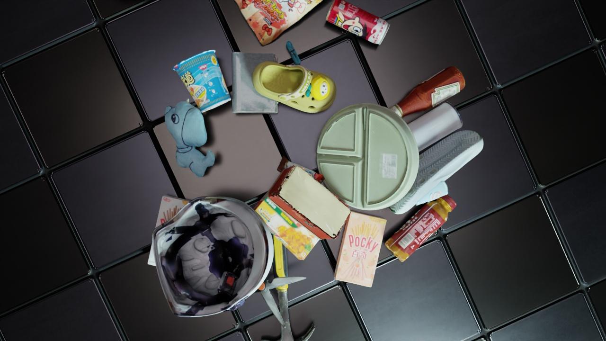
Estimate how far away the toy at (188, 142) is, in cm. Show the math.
Opposite edges: (179, 102), (201, 177)
Physical size: about 16.8 cm
Apparent size = sqrt((201 - 179)^2 + (177 - 102)^2) = 78 px
Focal length: about 430 px
Depth = focal length * physical size / apparent size = 430 * 16.8 / 78 = 92.6 cm
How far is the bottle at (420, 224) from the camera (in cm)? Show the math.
Opposite edges: (392, 253), (451, 198)
Physical size: about 17.8 cm
Apparent size = sqrt((451 - 392)^2 + (253 - 198)^2) = 81 px
Depth = focal length * physical size / apparent size = 430 * 17.8 / 81 = 94.5 cm
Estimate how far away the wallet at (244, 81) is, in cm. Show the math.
Opposite edges: (254, 53), (254, 113)
Physical size: about 13.3 cm
Apparent size = 113 - 53 = 60 px
Depth = focal length * physical size / apparent size = 430 * 13.3 / 60 = 95.3 cm
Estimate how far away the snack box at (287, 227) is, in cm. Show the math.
Opposite edges: (256, 205), (311, 250)
Physical size: about 15.4 cm
Apparent size = sqrt((311 - 256)^2 + (250 - 205)^2) = 71 px
Depth = focal length * physical size / apparent size = 430 * 15.4 / 71 = 93.3 cm
